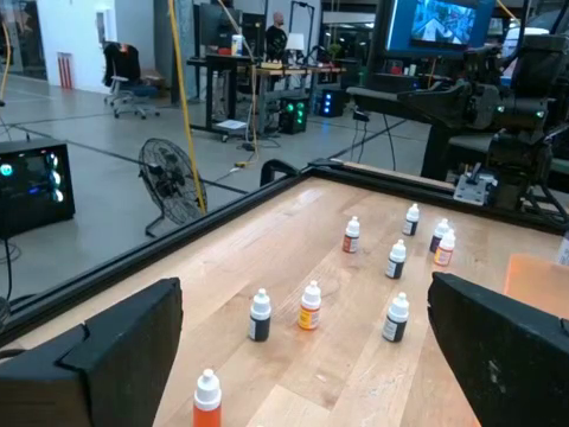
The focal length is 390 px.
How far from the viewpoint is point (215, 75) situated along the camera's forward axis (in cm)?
355.0

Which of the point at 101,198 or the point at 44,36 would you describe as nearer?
the point at 101,198

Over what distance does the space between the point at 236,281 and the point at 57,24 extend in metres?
5.717

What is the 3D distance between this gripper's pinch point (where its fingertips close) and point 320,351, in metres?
0.262

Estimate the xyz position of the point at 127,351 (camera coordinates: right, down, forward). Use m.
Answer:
(-0.030, 0.026, 0.071)

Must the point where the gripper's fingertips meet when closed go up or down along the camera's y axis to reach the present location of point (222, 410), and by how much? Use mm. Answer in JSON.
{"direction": "down", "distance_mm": 127}

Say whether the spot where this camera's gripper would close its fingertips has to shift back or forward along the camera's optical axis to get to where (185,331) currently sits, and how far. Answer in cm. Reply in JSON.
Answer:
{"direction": "forward", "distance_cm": 24.4}

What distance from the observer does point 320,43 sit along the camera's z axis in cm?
423.0

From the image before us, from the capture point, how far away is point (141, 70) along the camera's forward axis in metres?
4.965

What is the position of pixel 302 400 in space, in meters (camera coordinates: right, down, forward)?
(0.014, 0.146, 0.298)

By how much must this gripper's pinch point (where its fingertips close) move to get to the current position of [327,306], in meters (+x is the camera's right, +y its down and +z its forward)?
(0.040, 0.079, 0.301)

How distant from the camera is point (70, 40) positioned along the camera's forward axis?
478.8 centimetres

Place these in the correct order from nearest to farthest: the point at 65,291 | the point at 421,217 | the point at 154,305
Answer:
the point at 154,305
the point at 65,291
the point at 421,217

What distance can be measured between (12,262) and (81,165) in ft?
4.798

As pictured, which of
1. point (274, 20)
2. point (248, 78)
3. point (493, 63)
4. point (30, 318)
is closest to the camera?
point (30, 318)

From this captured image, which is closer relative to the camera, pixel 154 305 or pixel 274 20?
pixel 154 305

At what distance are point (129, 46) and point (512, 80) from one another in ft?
15.790

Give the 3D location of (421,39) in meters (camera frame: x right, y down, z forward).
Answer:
(0.430, -0.547, 1.228)

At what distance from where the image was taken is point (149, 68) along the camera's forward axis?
5.069 metres

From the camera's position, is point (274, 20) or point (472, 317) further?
point (274, 20)

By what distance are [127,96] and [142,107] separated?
0.241 metres

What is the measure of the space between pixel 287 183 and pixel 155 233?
5.088 feet

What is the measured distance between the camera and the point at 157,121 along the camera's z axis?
14.063 ft

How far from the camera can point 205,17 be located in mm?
3435

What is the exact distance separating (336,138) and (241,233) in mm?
3637

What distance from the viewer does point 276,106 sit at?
399.5 centimetres

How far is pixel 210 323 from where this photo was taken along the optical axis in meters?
0.368
